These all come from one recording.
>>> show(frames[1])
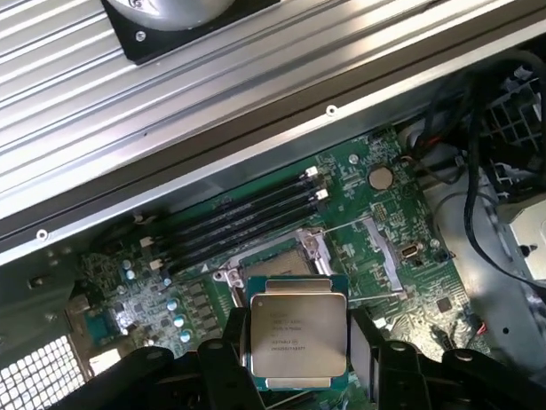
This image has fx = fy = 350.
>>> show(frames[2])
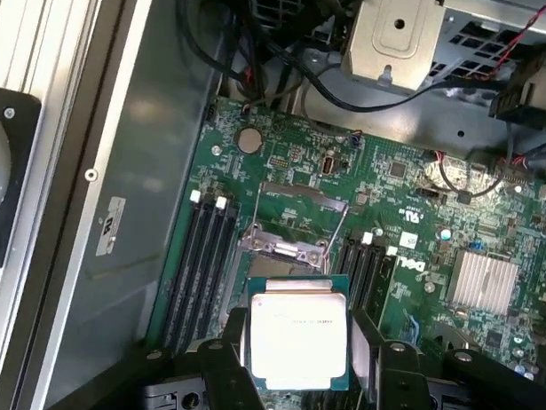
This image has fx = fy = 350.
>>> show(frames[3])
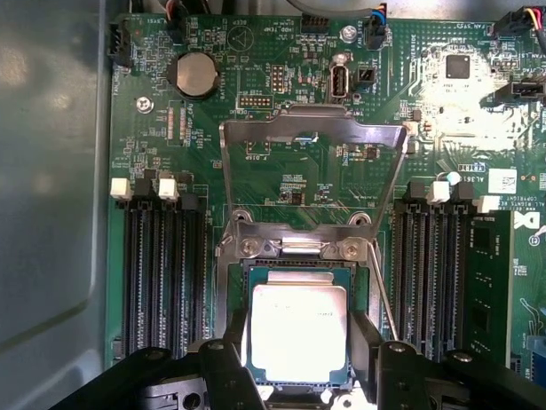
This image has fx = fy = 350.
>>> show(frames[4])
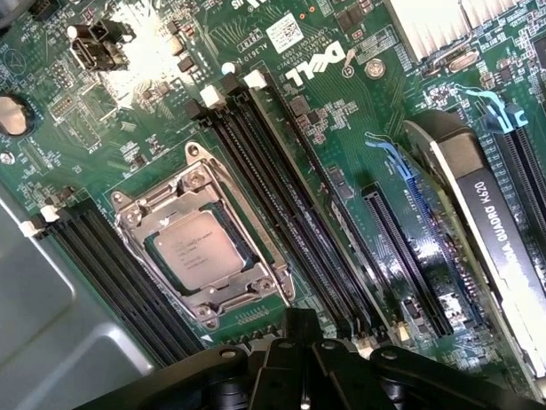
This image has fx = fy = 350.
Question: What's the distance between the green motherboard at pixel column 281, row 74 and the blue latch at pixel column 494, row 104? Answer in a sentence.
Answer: I get 8.8 cm.

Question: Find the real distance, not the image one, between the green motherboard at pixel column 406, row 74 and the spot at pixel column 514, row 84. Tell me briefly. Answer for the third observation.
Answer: approx 4.6 cm

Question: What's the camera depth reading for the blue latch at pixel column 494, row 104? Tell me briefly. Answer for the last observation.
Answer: About 13.5 cm.

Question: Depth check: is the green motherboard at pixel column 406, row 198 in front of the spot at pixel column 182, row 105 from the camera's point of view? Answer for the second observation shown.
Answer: no

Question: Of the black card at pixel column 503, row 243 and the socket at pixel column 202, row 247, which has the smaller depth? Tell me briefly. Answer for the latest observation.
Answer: Looks like the black card.

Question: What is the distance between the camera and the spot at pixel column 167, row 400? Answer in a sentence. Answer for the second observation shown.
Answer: It's roughly 9.1 cm from the lens.

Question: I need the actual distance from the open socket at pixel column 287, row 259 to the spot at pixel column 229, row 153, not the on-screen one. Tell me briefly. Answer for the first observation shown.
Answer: About 16.3 cm, straight-line.

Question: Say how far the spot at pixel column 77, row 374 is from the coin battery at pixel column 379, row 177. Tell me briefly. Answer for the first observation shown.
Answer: Around 28.5 cm, point to point.

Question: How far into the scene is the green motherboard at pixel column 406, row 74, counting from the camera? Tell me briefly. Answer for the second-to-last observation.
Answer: Around 16.5 cm.

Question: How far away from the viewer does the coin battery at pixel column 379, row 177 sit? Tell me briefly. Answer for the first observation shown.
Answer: Somewhere near 30.1 cm.

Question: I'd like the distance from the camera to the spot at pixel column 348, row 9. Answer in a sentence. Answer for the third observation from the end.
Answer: It's about 22.0 cm away.

